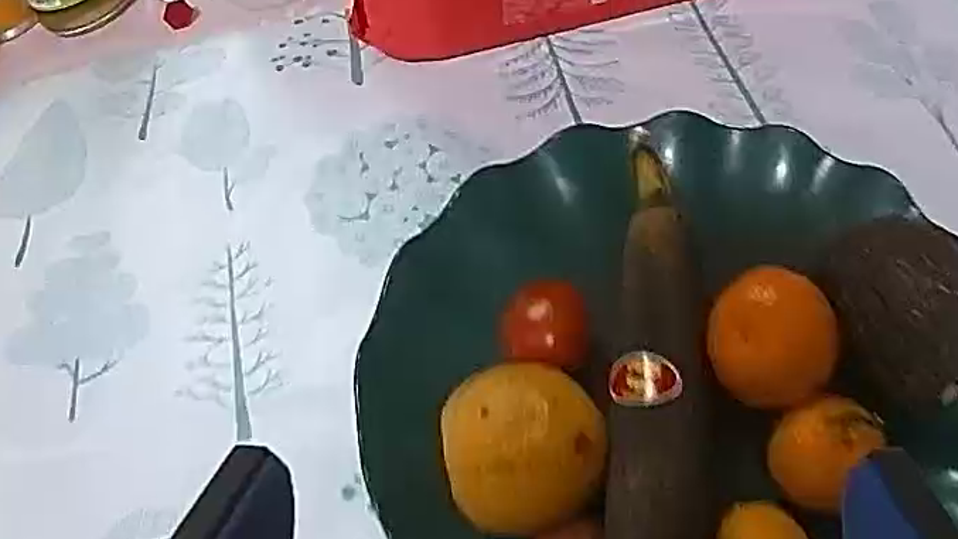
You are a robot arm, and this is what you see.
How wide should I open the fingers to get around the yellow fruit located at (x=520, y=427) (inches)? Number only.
2.0
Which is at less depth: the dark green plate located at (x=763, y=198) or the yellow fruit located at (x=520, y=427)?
yellow fruit
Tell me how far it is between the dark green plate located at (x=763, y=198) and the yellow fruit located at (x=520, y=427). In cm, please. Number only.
15.8
